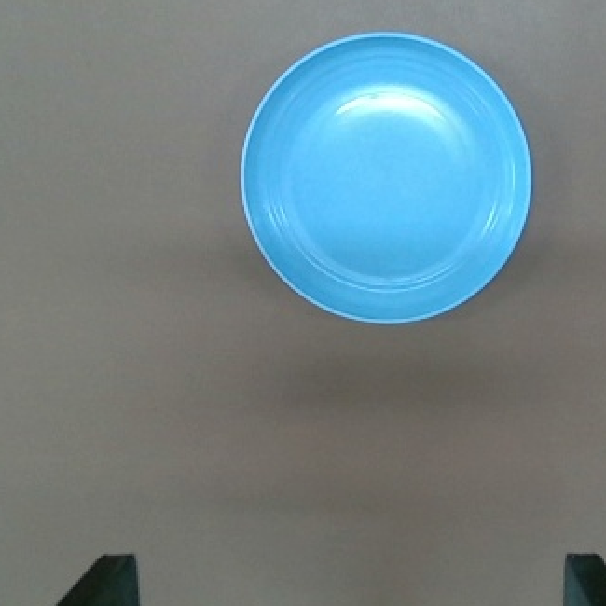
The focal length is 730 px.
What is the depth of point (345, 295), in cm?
52.0
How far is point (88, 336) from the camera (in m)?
0.55
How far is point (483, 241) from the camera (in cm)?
51.2
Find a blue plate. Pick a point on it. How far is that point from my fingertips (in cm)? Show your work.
Where the fingertips would meet: at (353, 570), depth: about 16.4 cm
Blue plate: at (386, 159), depth: about 50.5 cm
Ahead = object depth - fingertip depth = 50.5 - 16.4 = 34.1 cm
Right of the fingertips: about 0.2 cm
Down from the fingertips: about -15.8 cm
Total distance = sqrt(ahead^2 + right^2 + down^2) = sqrt(34.1^2 + 0.2^2 + (-15.8)^2) = 37.6 cm
